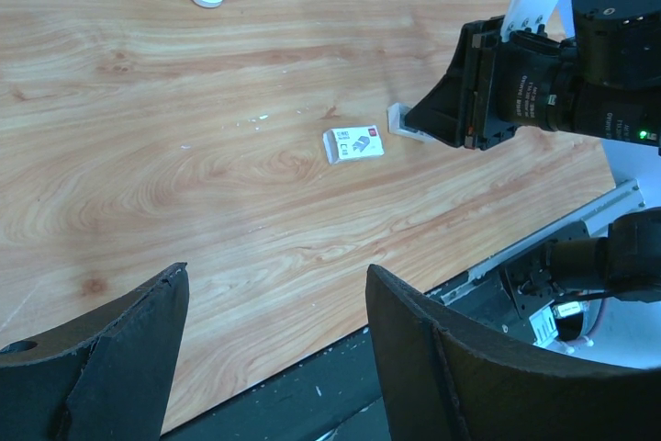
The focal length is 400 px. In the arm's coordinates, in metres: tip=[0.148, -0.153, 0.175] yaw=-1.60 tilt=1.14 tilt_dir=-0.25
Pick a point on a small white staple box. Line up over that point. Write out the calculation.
Small white staple box: at (352, 142)
Going straight down, the gripper lands at: (179, 285)
Gap right in the picture: about 0.148 m
Gap up in the picture: about 0.136 m
Picture right, in the arm's axes = (cos(yaw), sin(yaw)) = (cos(-1.60), sin(-1.60)) = (-0.029, -1.000)
Picture up, in the arm's axes = (-sin(yaw), cos(yaw)) = (1.000, -0.029)
Move = gap right * picture right + gap up * picture up = 0.148 * (-0.029, -1.000) + 0.136 * (1.000, -0.029) = (0.132, -0.152) m
Goal = tip + move = (0.148, -0.153) + (0.132, -0.152) = (0.280, -0.305) m
Length of the move = sqrt(0.132^2 + (-0.152)^2) = 0.201 m
Lined up already (within 0.02 m)? 0.201 >= 0.02, so no
